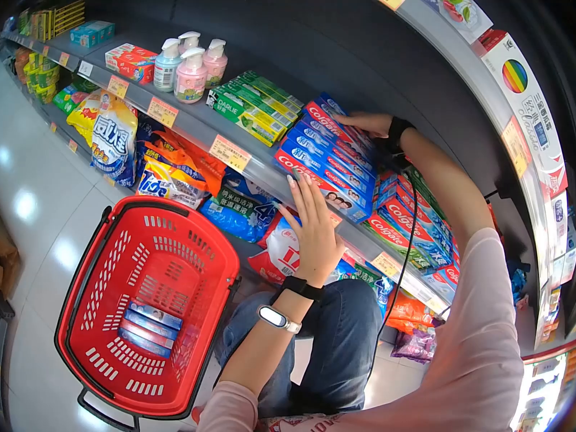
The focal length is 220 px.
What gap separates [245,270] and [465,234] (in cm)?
64.4

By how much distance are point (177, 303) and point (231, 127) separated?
1.915 ft

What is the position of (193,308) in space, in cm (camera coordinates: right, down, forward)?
(-26.9, 26.6, 55.4)

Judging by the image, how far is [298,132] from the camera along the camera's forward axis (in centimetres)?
35.1

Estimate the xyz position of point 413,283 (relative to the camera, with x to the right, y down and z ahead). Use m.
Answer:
(0.285, 0.149, 0.427)

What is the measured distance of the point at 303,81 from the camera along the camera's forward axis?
520mm

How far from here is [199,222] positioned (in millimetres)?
449

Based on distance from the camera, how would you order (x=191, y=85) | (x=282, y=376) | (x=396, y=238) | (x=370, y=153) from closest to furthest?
(x=191, y=85) < (x=282, y=376) < (x=396, y=238) < (x=370, y=153)

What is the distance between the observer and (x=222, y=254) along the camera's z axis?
45.0 cm

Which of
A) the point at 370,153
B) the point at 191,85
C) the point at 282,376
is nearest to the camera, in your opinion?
the point at 191,85

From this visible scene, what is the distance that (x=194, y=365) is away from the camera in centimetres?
33.2

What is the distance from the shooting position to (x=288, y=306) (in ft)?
0.998

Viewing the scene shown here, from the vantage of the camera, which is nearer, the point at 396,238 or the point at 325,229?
the point at 325,229

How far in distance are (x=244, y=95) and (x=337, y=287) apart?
17.32 inches

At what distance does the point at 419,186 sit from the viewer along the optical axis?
378 mm

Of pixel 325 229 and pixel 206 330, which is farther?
pixel 206 330

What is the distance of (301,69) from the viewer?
1.676 ft

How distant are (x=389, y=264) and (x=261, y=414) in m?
0.375

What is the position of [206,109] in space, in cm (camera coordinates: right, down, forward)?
(-13.9, -18.6, 33.2)

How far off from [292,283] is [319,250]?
66mm

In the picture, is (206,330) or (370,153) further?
(370,153)

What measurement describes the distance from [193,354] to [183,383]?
7.2 centimetres

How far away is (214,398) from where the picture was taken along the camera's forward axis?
217 millimetres
